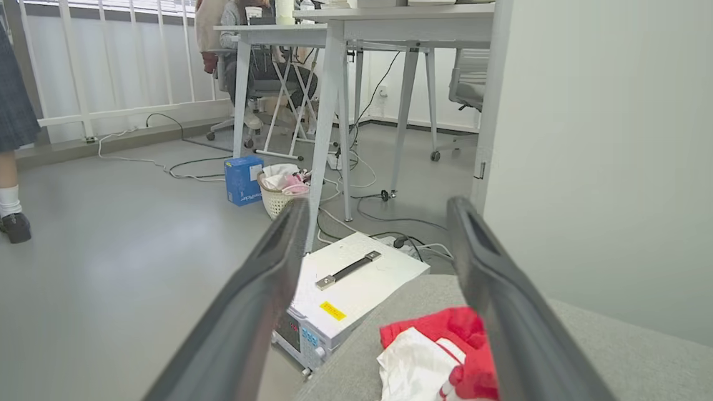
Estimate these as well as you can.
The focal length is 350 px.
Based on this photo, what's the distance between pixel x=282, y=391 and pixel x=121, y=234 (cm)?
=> The straight-line distance between pixel x=282, y=391 and pixel x=121, y=234 is 102.2 cm.
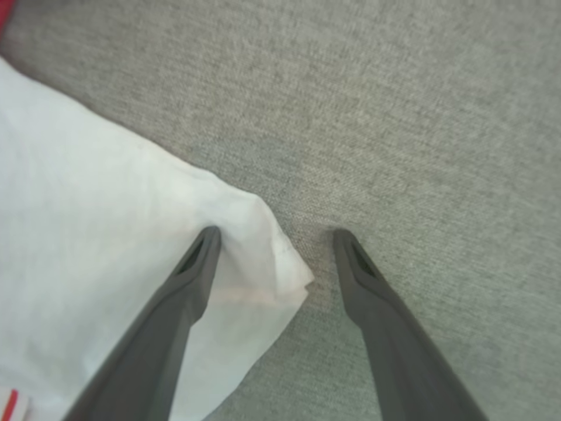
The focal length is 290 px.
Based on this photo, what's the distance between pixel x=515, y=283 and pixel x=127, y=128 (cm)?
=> The straight-line distance between pixel x=515, y=283 and pixel x=127, y=128 is 13.6 cm.
